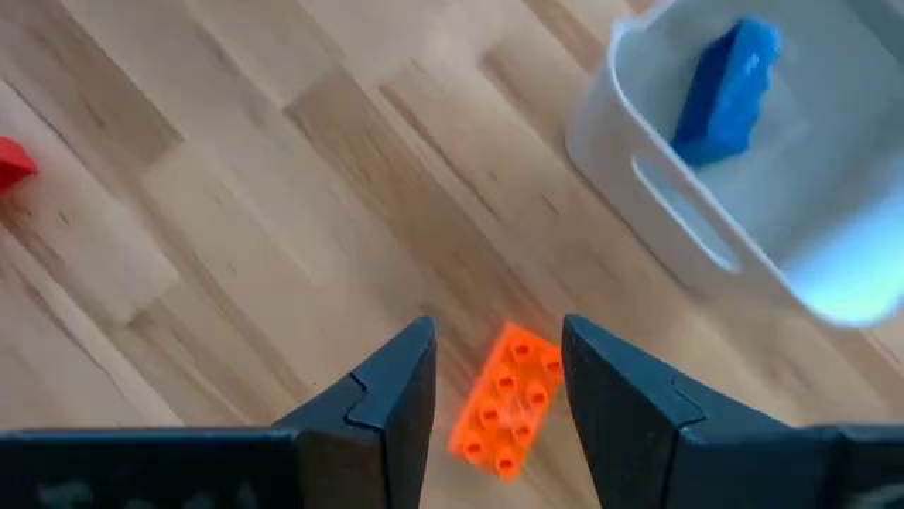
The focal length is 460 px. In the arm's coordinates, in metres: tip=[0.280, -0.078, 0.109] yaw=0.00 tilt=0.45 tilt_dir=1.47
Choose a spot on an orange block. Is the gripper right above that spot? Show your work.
Orange block: pixel (513, 393)
Going straight down, the gripper lands at: (470, 315)
Offset right in the picture ≈ 0.018 m
Offset up in the picture ≈ -0.035 m
Picture right, in the arm's axes = (cos(yaw), sin(yaw)) = (cos(0.00), sin(0.00)) = (1.000, 0.000)
Picture up, in the arm's axes = (-sin(yaw), cos(yaw)) = (0.000, 1.000)
Move = offset right × picture right + offset up × picture up = 0.018 × (1.000, 0.000) + (-0.035) × (0.000, 1.000) = (0.018, -0.035) m
Goal = tip + move = (0.280, -0.078) + (0.018, -0.035) = (0.298, -0.113) m
Distance to move = √(0.018² + (-0.035)²) = 0.039 m
Lined up (within 0.02 m)? 0.039 ≥ 0.02, so no
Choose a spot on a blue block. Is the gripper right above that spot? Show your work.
Blue block: pixel (729, 85)
Going straight down, the gripper lands at: (470, 315)
Offset right in the picture ≈ 0.120 m
Offset up in the picture ≈ 0.108 m
Picture right, in the arm's axes = (cos(yaw), sin(yaw)) = (cos(0.00), sin(0.00)) = (1.000, 0.000)
Picture up, in the arm's axes = (-sin(yaw), cos(yaw)) = (0.000, 1.000)
Move = offset right × picture right + offset up × picture up = 0.120 × (1.000, 0.000) + 0.108 × (0.000, 1.000) = (0.120, 0.108) m
Goal = tip + move = (0.280, -0.078) + (0.120, 0.108) = (0.400, 0.030) m
Distance to move = √(0.120² + 0.108²) = 0.161 m
Lined up (within 0.02 m)? 0.161 ≥ 0.02, so no
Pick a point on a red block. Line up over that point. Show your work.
Red block: pixel (17, 164)
Going straight down, the gripper lands at: (470, 315)
Offset right in the picture ≈ -0.208 m
Offset up in the picture ≈ 0.068 m
Picture right, in the arm's axes = (cos(yaw), sin(yaw)) = (cos(0.00), sin(0.00)) = (1.000, 0.000)
Picture up, in the arm's axes = (-sin(yaw), cos(yaw)) = (0.000, 1.000)
Move = offset right × picture right + offset up × picture up = -0.208 × (1.000, 0.000) + 0.068 × (0.000, 1.000) = (-0.208, 0.068) m
Goal = tip + move = (0.280, -0.078) + (-0.208, 0.068) = (0.072, -0.010) m
Distance to move = √((-0.208)² + 0.068²) = 0.219 m
Lined up before moving (within 0.02 m)? 0.219 ≥ 0.02, so no
